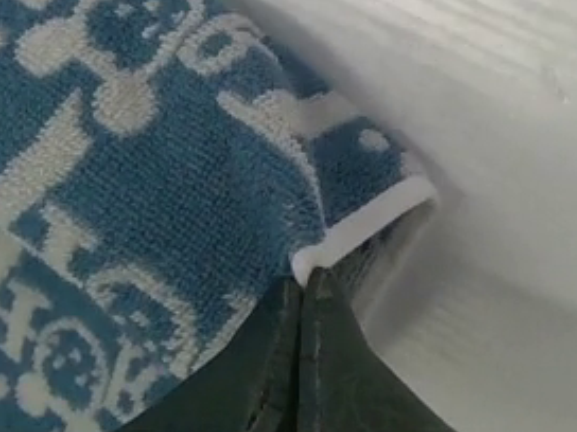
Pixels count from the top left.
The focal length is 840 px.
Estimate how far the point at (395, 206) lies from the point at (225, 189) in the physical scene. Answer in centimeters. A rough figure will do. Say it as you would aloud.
three centimetres
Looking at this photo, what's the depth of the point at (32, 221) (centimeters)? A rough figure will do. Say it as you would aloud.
sixteen centimetres
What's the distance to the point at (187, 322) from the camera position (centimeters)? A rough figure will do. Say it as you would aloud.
fifteen centimetres
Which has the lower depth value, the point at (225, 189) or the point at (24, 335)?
the point at (225, 189)
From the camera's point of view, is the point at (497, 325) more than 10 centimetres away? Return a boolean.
true
